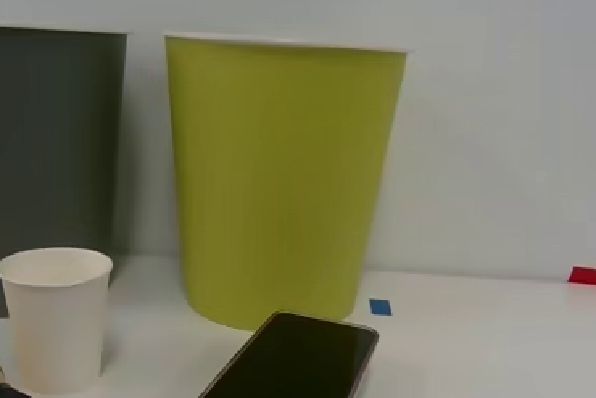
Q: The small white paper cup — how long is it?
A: around 0.10 m
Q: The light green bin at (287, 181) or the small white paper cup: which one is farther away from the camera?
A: the light green bin
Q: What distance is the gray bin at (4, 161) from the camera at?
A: around 0.46 m
